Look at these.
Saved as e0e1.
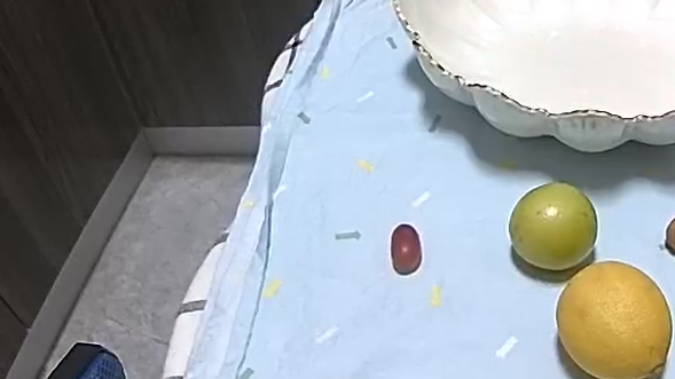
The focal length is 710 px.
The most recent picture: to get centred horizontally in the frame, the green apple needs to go left.
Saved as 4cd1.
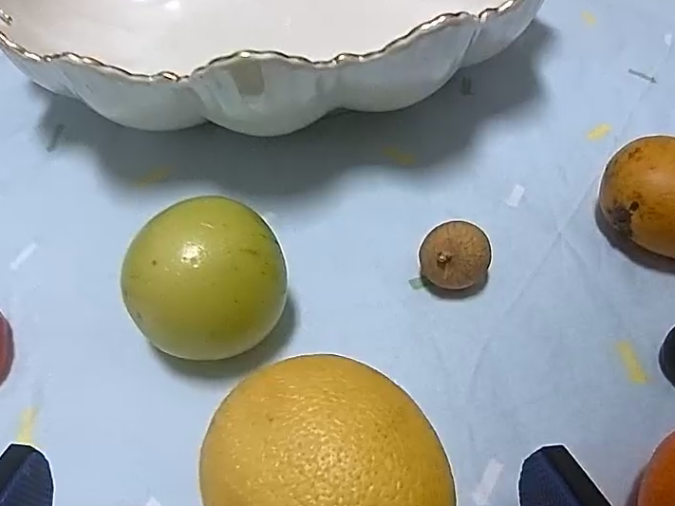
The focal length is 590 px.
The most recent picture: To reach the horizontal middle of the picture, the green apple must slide right.
